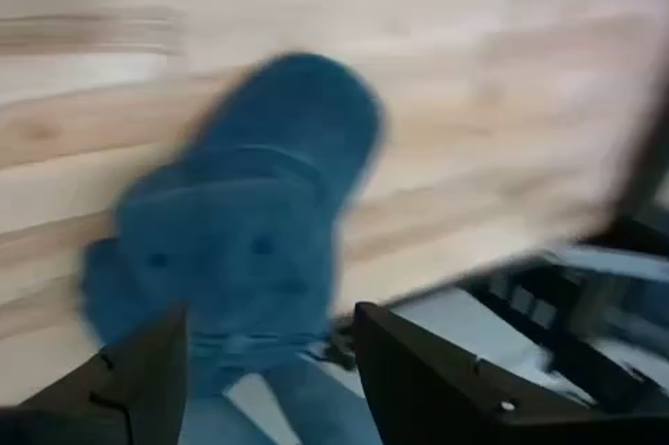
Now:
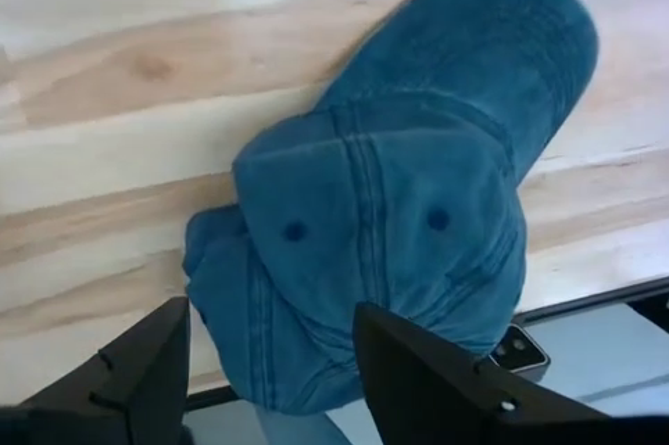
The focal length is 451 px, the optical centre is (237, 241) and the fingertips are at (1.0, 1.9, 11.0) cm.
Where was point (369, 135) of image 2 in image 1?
[213, 184]
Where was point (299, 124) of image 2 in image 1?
[165, 173]
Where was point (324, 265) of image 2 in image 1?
[182, 284]
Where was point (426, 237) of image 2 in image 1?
[255, 260]
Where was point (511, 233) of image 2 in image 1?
[318, 253]
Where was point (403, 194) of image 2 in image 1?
[237, 229]
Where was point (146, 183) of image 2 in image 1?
[40, 222]
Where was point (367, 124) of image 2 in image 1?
[215, 172]
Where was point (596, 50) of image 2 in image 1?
[383, 113]
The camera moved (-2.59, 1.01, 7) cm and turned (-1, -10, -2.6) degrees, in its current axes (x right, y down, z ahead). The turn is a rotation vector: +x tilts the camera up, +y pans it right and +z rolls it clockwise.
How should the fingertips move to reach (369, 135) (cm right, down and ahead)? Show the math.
Same point in image 1: (213, 184)
Lens distortion: small
Corrected for the turn = (213, 184) rotated by (1, 10, 2.6) degrees = (295, 176)
Disparity in x = 295 - 369 = -74 px
Pixels from centre = 295 - 237 = 58 px
Depth = (focal length * move right - pixels from centre * move ahead) / disparity = (451 * (-2.59) - 58 * 7) / (-74) = (-1168.09 - 406) / (-74) = -1574.09 / (-74) = 21.3 cm
Right of the camera = (x - centre x) * depth / focal length = (369 - 237) * 21.3 / 451 = 6.2 cm
Down from the camera = (y - centre y) * depth / focal length = (135 - 241) * 21.3 / 451 = -5.0 cm
Offset = (right, down, depth) - fingertips = (6.2, -5.0, 21.3) - (1.0, 1.9, 11.0) = (5.2, -6.9, 10.3) cm
Is that point where the fingertips would close? no
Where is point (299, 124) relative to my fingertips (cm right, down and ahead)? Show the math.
Same point in image 1: (165, 173)
Lens distortion: small
Corrected for the turn = (165, 173) rotated by (1, 10, 2.6) degrees = (248, 164)
Disparity in x = 248 - 299 = -51 px
Pixels from centre = 248 - 237 = 11 px
Depth = (focal length * move right - pixels from centre * move ahead) / disparity = (451 * (-2.59) - 11 * 7) / (-51) = (-1168.09 - 77) / (-51) = -1245.09 / (-51) = 24.4 cm
Right of the camera = (x - centre x) * depth / focal length = (299 - 237) * 24.4 / 451 = 3.4 cm
Down from the camera = (y - centre y) * depth / focal length = (124 - 241) * 24.4 / 451 = -6.3 cm
Offset = (right, down, depth) - fingertips = (3.4, -6.3, 24.4) - (1.0, 1.9, 11.0) = (2.4, -8.2, 13.4) cm
Is that point where the fingertips would close? no
